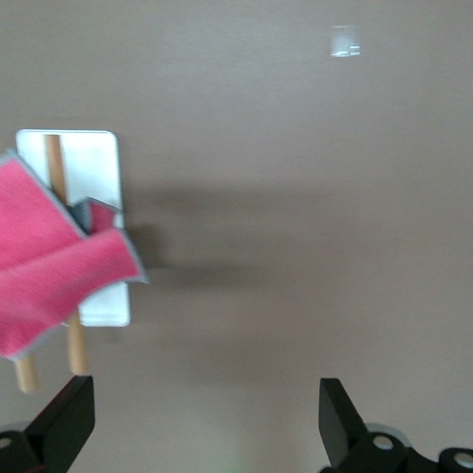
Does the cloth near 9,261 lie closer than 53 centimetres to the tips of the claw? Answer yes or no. Yes.
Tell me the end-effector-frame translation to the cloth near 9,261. Left: 17.9 centimetres, up: 3.1 centimetres, forward: 15.9 centimetres.
